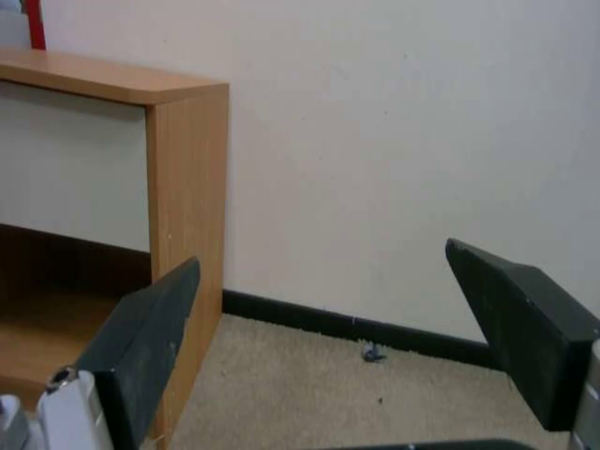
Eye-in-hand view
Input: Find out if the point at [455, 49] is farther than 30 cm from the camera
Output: yes
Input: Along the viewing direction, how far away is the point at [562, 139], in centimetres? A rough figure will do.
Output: approximately 67 cm
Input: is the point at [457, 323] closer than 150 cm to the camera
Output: yes
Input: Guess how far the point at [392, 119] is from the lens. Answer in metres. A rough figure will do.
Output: approximately 0.68 m
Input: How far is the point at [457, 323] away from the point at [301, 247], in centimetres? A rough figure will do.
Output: approximately 45 cm
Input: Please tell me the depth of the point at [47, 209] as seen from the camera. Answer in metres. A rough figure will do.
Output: approximately 0.42 m
